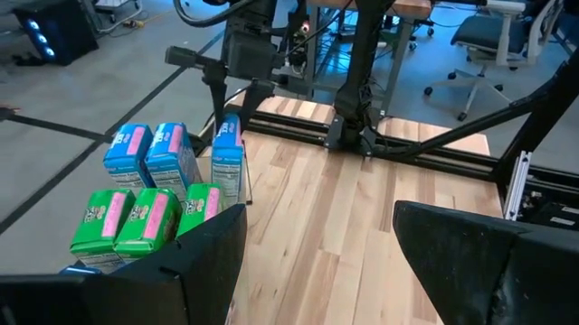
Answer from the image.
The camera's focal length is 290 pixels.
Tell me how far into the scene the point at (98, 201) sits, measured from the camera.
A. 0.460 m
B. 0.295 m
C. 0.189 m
B.
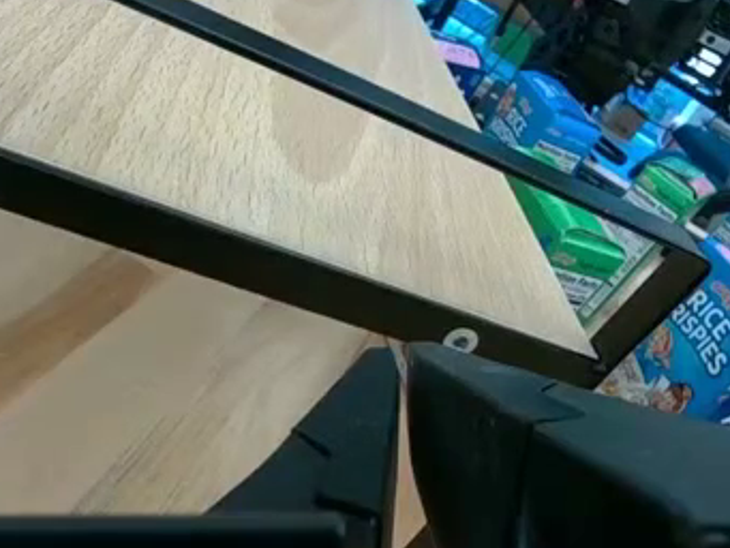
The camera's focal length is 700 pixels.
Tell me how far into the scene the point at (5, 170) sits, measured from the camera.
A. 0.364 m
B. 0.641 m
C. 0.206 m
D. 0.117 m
D.
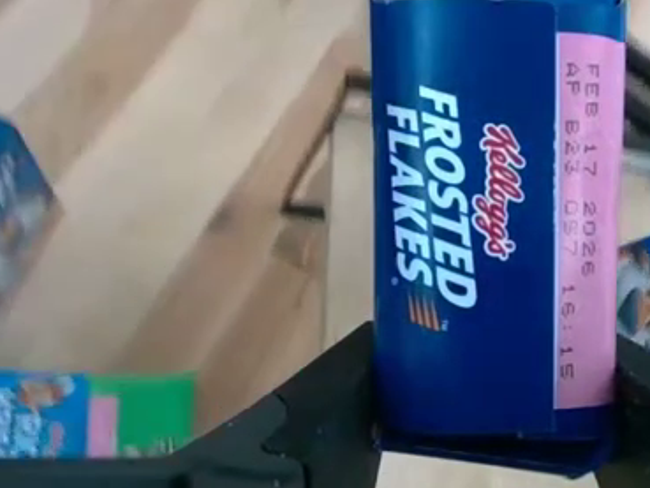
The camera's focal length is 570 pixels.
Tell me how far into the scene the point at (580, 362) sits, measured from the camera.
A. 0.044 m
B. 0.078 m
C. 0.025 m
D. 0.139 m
B.
